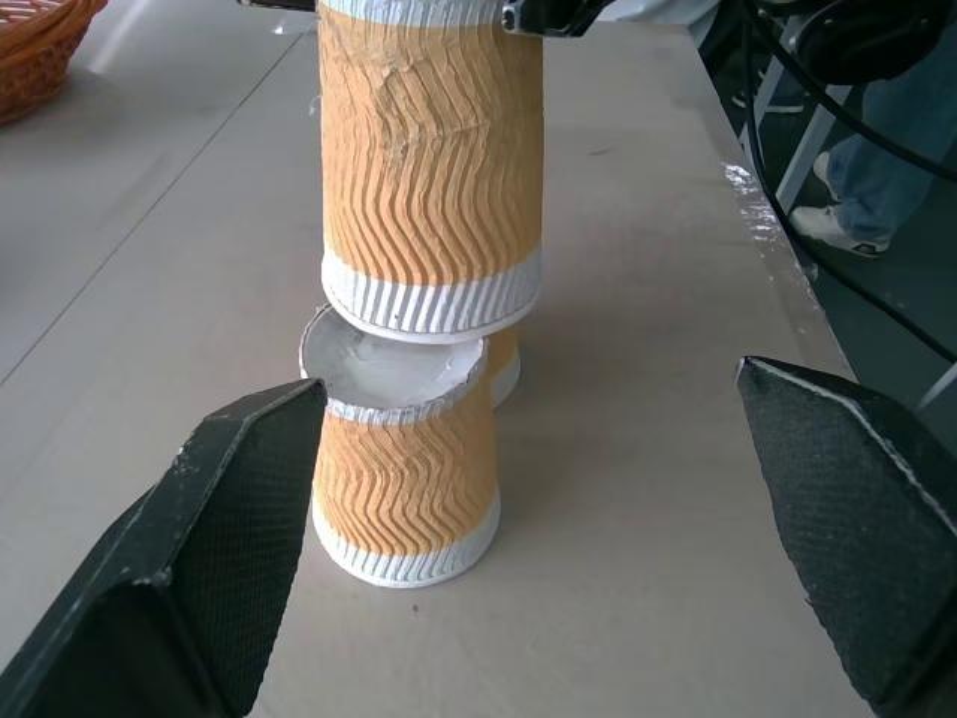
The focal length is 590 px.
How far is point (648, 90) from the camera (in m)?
0.486
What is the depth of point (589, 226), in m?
0.353
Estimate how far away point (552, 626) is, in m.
0.194
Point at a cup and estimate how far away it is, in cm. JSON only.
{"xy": [434, 123], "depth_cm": 13.2}
